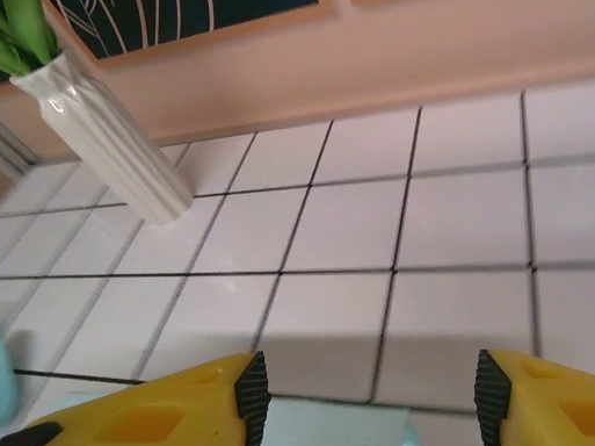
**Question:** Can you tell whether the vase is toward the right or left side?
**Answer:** Left

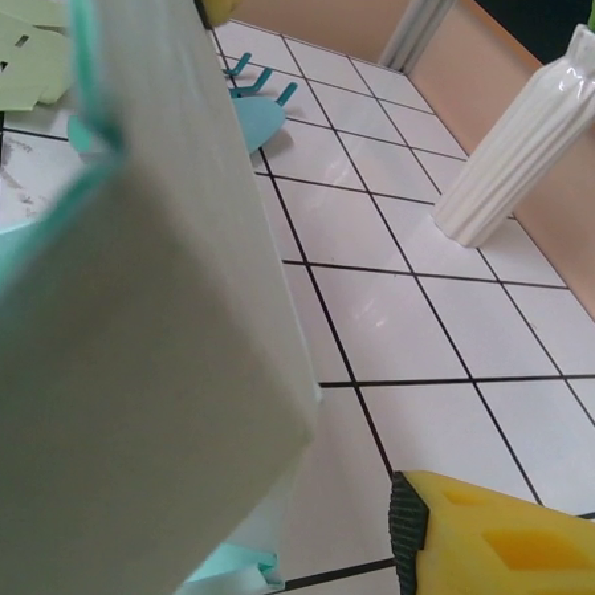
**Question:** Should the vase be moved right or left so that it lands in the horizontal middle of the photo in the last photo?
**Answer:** Left

